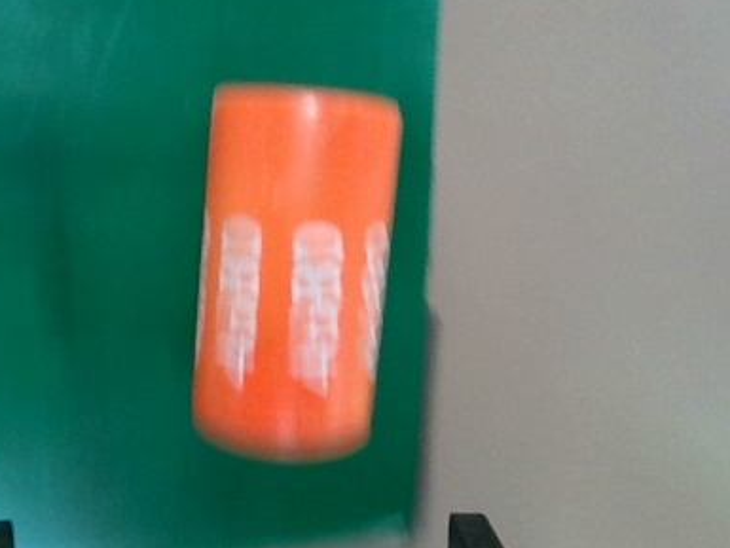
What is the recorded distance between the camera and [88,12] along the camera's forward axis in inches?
6.89

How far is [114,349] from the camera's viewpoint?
198 millimetres

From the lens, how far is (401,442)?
0.770ft

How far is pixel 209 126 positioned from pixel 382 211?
5.2cm

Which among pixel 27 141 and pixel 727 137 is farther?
pixel 727 137

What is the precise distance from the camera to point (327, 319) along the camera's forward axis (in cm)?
18.0

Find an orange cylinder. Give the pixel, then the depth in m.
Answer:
[296, 268], 0.174 m

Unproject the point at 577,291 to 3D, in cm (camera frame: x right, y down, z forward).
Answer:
(9.3, 0.7, 33.7)

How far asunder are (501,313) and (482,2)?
12.8 centimetres

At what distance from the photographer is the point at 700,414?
0.379 meters

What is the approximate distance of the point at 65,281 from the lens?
0.189m

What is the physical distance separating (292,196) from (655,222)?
0.744 ft

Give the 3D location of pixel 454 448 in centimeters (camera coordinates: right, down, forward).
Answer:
(3.8, 7.6, 33.0)

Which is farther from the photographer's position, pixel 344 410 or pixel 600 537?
pixel 600 537

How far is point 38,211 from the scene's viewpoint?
0.182 m

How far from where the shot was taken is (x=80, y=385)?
0.197m

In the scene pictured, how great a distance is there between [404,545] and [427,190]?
0.183 m
